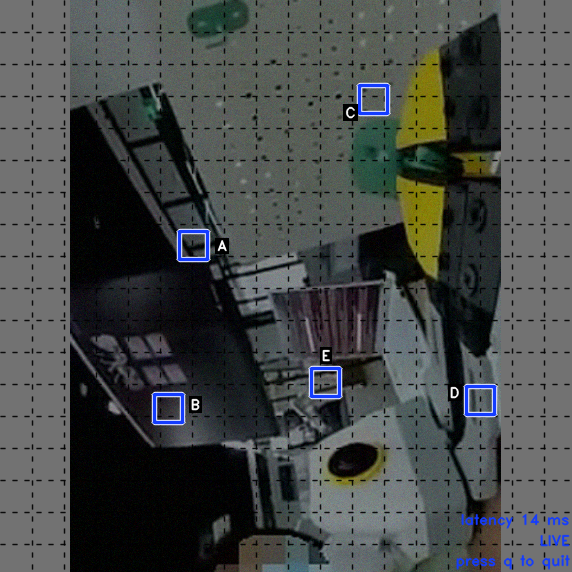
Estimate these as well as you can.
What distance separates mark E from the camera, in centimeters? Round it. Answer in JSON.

{"estimate_cm": 481}

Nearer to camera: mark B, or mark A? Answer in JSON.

{"estimate": "mark B"}

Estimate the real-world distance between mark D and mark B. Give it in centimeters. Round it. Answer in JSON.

{"estimate_cm": 90}

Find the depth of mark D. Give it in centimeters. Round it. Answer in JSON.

{"estimate_cm": 13}

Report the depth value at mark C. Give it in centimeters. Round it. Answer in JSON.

{"estimate_cm": 34}

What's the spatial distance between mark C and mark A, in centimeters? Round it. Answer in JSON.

{"estimate_cm": 501}

